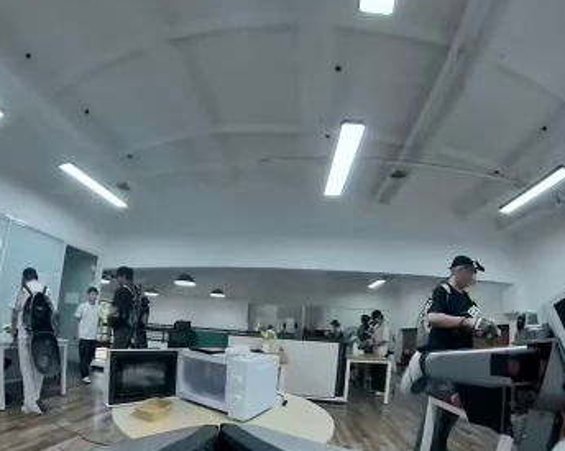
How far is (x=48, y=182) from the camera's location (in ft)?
10.467

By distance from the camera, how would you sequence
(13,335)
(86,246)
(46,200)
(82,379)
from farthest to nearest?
(86,246), (46,200), (82,379), (13,335)

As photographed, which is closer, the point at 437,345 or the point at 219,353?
the point at 219,353

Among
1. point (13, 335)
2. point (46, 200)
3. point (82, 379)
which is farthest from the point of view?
point (46, 200)

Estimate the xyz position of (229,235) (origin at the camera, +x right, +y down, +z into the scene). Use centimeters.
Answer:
(-92.3, 15.3, 434.8)

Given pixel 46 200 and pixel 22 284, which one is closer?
pixel 22 284

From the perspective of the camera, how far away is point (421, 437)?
151.4 centimetres

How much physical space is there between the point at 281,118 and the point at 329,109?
640mm

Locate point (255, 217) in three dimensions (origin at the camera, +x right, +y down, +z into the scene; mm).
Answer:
(-467, -152, 4458)

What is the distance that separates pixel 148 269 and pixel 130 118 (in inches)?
107.82

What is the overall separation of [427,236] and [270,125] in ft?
10.295

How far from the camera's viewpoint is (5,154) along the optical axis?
7.823ft

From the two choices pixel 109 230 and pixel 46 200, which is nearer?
pixel 46 200

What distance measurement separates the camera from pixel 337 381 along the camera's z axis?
11.275 feet

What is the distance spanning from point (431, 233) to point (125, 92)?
5.064 m

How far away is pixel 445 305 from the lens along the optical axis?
188.9cm

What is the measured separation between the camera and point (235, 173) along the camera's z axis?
443.6 cm

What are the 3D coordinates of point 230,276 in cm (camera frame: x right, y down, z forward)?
(-113.0, 110.7, 537.3)

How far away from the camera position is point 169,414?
73.2 cm

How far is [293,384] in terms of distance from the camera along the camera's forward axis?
133.26 inches

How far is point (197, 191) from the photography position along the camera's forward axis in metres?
4.664

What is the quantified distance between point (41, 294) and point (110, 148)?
2.624 m

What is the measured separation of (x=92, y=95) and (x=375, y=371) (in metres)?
6.330
